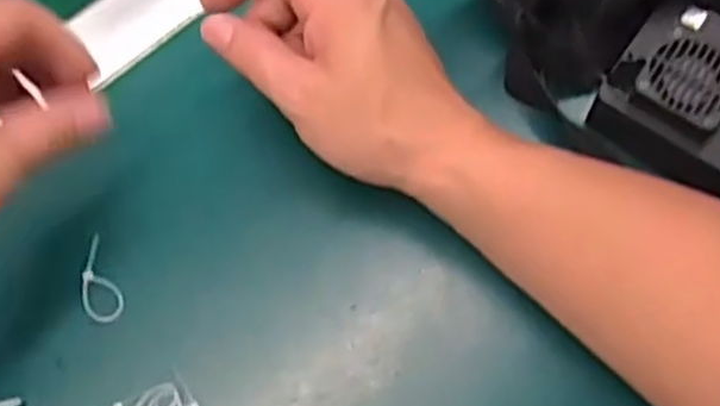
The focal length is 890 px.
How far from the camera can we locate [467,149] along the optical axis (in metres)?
0.36

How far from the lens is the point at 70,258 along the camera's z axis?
16.20 inches

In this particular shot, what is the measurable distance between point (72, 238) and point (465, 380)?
190 millimetres

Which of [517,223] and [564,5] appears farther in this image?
[564,5]

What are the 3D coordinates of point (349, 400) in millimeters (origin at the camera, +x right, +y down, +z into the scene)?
(-4, 85, 390)

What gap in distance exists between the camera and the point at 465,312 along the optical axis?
15.56 inches

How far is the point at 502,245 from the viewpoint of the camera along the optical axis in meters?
0.36

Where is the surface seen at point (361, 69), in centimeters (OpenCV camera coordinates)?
(0.1, -5.4, 36.0)

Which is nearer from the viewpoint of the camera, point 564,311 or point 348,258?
point 564,311

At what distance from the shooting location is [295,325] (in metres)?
0.40

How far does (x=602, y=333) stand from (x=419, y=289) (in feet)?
0.28

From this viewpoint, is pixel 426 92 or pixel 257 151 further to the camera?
pixel 257 151

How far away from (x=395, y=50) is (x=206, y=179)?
0.12m

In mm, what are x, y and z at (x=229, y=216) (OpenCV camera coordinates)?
(-60, 6, 416)

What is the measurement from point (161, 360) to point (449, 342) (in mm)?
126

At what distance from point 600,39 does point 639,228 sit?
105 millimetres

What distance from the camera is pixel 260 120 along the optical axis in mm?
431

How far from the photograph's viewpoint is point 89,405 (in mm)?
390

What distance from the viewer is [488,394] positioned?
15.25 inches

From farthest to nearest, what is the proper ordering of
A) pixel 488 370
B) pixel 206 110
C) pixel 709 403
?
pixel 206 110, pixel 488 370, pixel 709 403

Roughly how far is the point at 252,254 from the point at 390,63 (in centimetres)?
11.3

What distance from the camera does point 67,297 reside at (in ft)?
1.33

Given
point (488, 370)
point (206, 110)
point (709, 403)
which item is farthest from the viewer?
point (206, 110)
